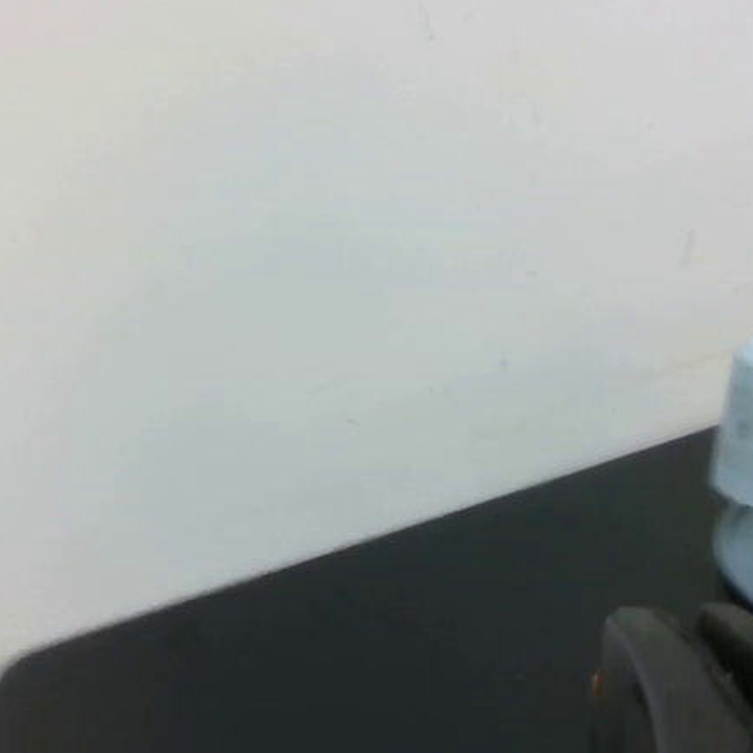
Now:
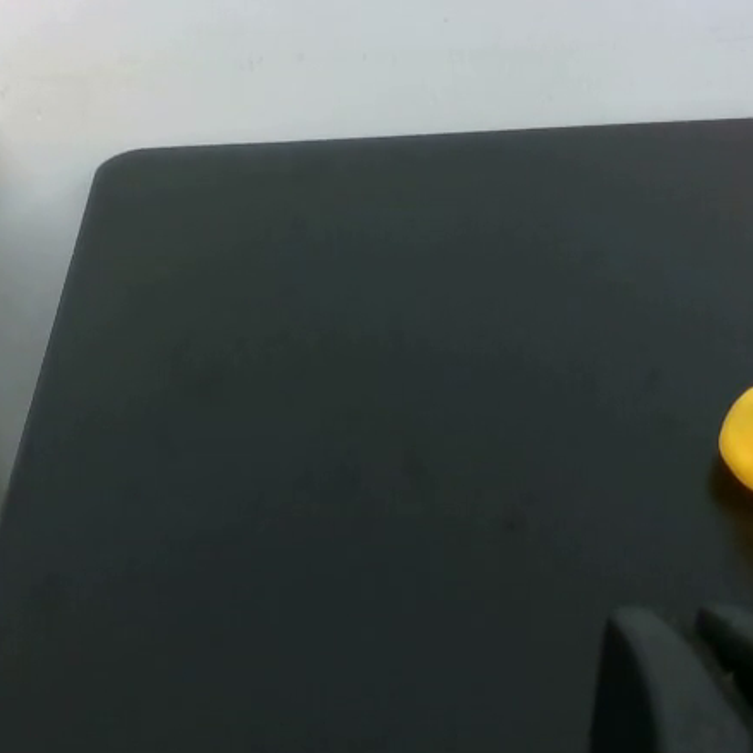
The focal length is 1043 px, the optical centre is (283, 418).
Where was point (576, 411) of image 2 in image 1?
out of view
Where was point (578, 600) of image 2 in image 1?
out of view
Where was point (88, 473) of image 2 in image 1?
out of view
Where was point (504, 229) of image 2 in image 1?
[366, 645]
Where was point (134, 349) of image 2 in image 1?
out of view
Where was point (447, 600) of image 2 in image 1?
out of view
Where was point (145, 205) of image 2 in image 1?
[46, 714]
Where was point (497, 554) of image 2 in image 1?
out of view
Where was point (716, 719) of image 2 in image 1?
on the gripper
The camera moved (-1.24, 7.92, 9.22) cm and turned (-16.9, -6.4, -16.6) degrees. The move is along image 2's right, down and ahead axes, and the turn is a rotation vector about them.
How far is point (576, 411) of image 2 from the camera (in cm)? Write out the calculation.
Same point in image 1: out of view, so can't triangulate
Estimated depth ≈ 49.1 cm
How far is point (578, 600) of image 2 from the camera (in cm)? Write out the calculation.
Same point in image 1: out of view, so can't triangulate
Estimated depth ≈ 40.5 cm
